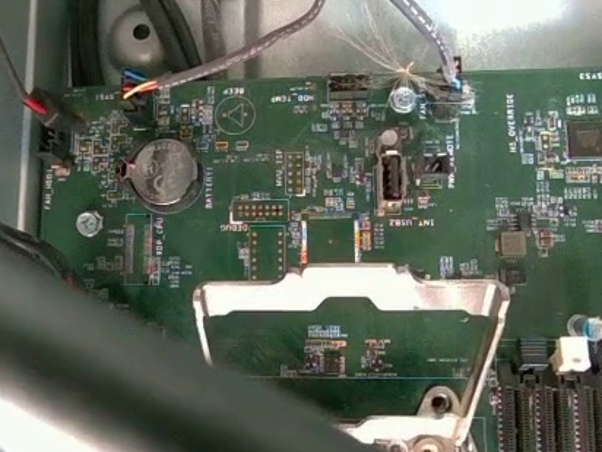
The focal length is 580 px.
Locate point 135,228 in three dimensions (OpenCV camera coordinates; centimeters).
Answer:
(-5.0, 0.1, 17.2)

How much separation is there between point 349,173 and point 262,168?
26 mm

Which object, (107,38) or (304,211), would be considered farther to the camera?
(107,38)

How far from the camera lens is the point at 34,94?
15.6 centimetres

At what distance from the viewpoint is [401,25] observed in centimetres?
19.6

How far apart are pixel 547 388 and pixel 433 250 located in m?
0.047

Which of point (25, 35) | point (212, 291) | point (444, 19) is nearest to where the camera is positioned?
point (212, 291)

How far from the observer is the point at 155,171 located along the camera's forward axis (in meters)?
0.169

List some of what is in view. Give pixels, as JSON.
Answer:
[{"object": "cpu cover", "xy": [349, 294]}]

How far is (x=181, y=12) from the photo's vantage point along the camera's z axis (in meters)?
0.201

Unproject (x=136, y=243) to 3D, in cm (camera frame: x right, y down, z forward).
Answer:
(-4.9, 0.5, 17.1)

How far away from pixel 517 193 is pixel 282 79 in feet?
0.252

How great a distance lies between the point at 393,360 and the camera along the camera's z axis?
0.162 meters

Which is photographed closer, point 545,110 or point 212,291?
point 212,291

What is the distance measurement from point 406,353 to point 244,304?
0.048 meters

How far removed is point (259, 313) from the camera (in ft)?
0.543

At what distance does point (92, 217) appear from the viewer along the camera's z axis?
0.564ft

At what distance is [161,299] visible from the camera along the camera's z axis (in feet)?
0.549
